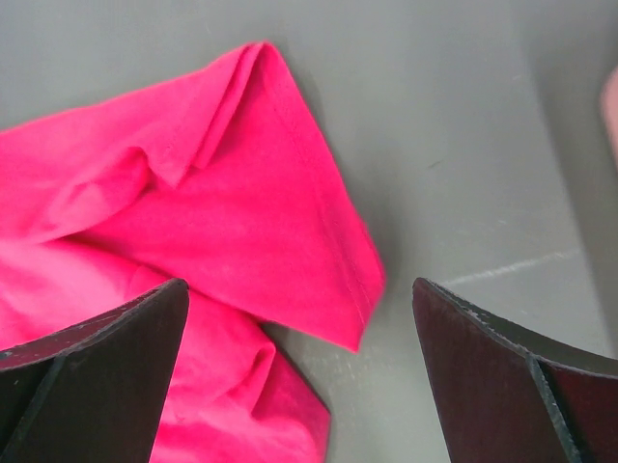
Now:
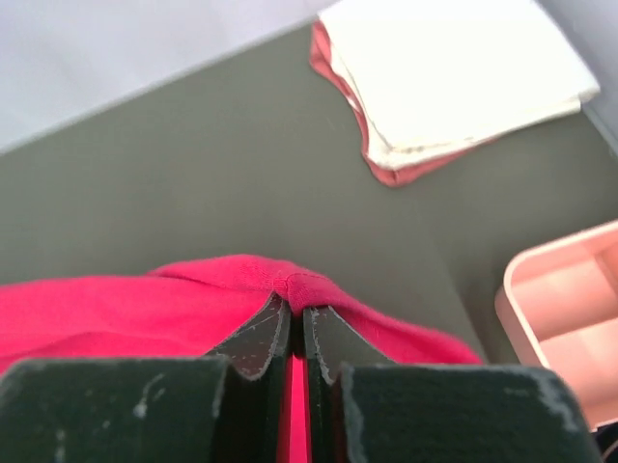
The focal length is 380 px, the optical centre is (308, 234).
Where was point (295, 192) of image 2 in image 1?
out of view
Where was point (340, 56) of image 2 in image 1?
out of view
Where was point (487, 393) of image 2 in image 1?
on the gripper
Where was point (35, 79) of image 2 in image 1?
out of view
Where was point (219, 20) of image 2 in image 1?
out of view
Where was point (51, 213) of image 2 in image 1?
out of view
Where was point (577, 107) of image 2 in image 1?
out of view
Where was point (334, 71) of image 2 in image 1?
out of view
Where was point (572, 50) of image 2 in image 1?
out of view
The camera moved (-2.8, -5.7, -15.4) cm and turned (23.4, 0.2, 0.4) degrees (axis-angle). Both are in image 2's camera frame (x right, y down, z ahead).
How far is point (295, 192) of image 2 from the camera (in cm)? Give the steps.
Match in image 1: out of view, so can't triangulate
Depth by eye ≈ 44.3 cm
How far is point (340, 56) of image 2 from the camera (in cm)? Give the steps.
Match in image 1: out of view, so can't triangulate
Depth by eye ≈ 46.0 cm
